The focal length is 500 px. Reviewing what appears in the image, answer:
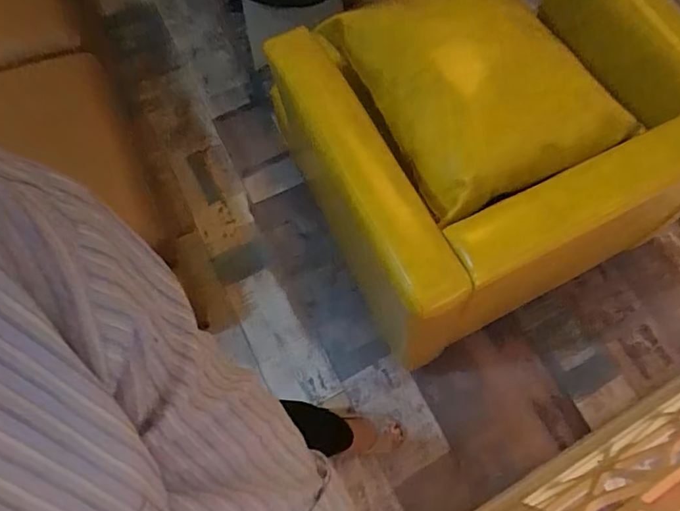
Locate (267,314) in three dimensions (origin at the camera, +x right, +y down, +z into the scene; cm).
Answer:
(-19.1, 16.0, 141.5)

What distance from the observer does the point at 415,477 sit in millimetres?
1284

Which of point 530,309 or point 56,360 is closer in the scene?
point 56,360

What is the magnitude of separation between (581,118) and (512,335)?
2.289 feet

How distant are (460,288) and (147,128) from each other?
1175mm

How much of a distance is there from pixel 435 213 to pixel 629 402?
0.815 meters

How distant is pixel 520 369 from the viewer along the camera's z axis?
4.404ft

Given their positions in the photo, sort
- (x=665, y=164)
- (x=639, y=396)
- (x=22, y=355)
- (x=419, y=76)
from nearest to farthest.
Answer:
1. (x=22, y=355)
2. (x=665, y=164)
3. (x=419, y=76)
4. (x=639, y=396)

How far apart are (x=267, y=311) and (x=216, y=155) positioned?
0.495m

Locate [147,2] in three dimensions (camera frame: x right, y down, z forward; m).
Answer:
(-0.664, -0.891, 1.845)

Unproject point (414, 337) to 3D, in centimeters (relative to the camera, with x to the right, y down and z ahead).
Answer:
(20.0, 21.5, 130.6)

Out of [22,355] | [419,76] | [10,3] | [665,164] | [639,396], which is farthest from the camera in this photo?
[10,3]

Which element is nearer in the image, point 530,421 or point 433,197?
point 433,197

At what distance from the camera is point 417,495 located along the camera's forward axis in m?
1.254

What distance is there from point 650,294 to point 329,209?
1.017 m

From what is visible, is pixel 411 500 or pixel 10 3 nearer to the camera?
pixel 411 500

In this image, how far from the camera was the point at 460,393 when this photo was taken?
4.370ft

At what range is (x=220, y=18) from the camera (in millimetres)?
1693

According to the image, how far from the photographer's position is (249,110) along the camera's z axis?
1.719m

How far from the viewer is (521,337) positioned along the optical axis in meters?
1.381

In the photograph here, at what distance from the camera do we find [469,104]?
3.140ft

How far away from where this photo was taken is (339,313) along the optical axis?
141.3 cm

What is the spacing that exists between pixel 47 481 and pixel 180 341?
0.091 m
